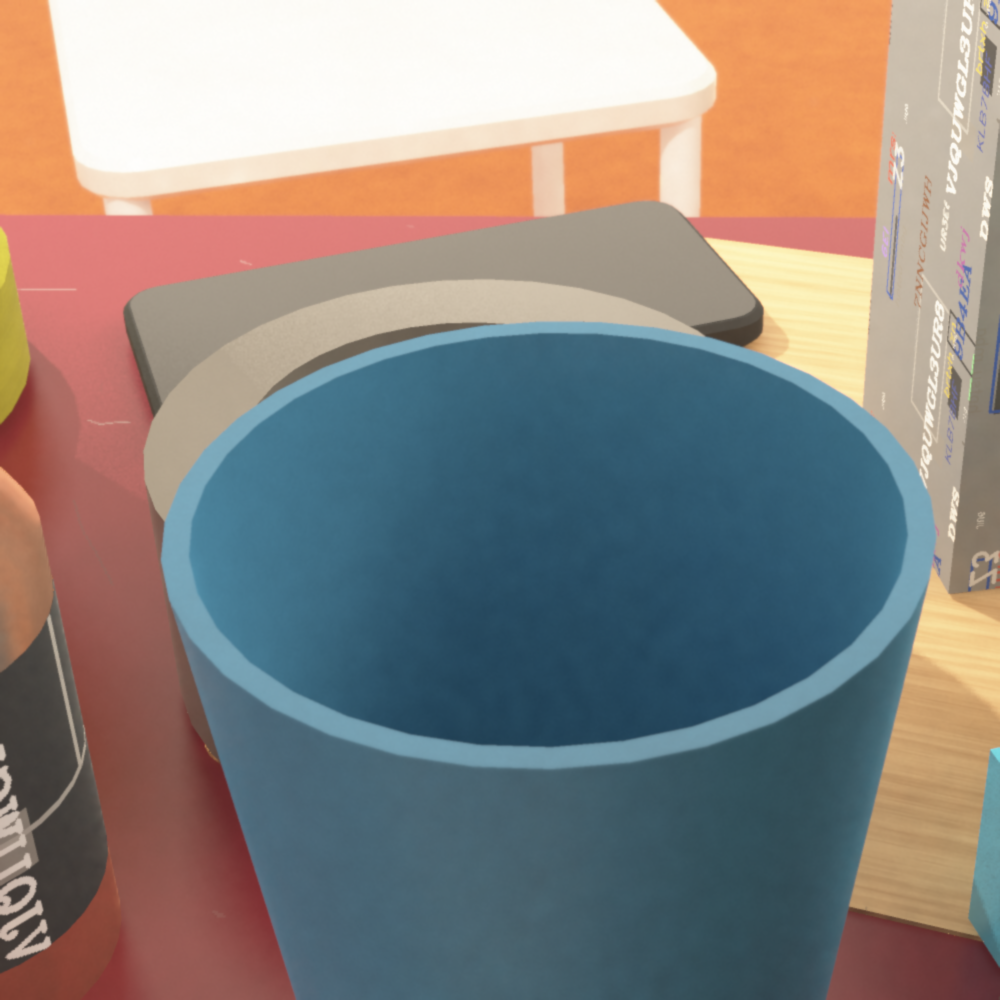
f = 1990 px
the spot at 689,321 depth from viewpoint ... 18.3 inches
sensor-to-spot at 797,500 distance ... 9.6 inches
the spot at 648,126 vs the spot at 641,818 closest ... the spot at 641,818
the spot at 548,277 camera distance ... 19.1 inches
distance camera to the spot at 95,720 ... 14.5 inches
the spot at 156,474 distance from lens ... 13.7 inches
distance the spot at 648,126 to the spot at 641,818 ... 47.0 inches
